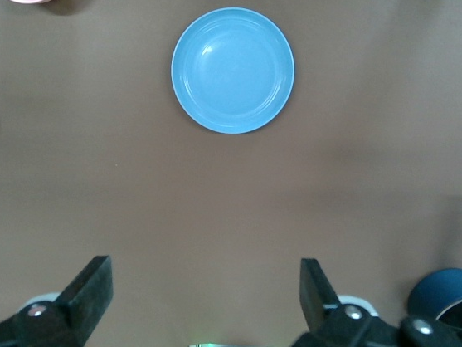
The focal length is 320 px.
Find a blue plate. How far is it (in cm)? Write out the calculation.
Pixel: (232, 70)
Endpoints: (232, 7), (232, 134)
Size in pixels = 134 − 7 = 127 px
Real size ≈ 20.2 cm
Depth = focal length × real size ÷ size in pixels = 320 × 20.2 ÷ 127 = 50.9 cm
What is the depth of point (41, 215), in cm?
61.2
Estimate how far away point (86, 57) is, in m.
0.542
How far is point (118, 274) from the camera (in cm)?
63.6
